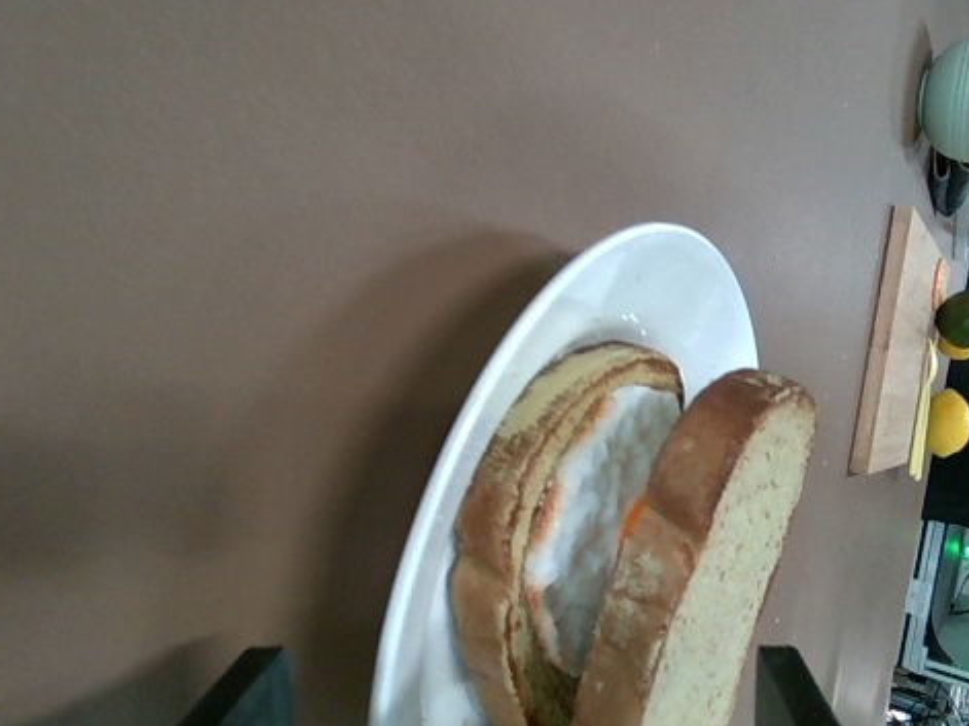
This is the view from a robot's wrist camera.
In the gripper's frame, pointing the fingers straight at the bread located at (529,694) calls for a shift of 1 mm left and 28 mm down.
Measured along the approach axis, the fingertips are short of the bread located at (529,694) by 41 mm.
